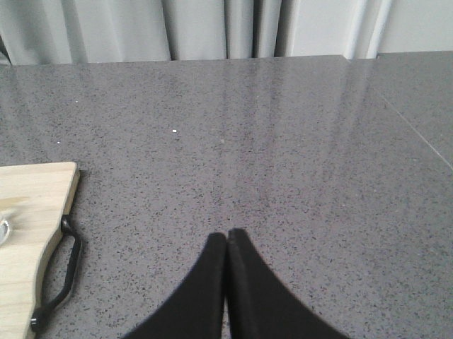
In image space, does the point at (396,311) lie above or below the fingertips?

The point at (396,311) appears below the fingertips in the camera image.

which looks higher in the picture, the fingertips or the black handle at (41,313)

In the picture, the fingertips appear higher than the black handle at (41,313).

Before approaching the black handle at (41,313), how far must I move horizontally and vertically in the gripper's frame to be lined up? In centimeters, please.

The gripper should go 14.5 cm to the left and 13.5 cm down.

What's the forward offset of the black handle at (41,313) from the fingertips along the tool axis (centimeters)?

Close to 11.6 cm.

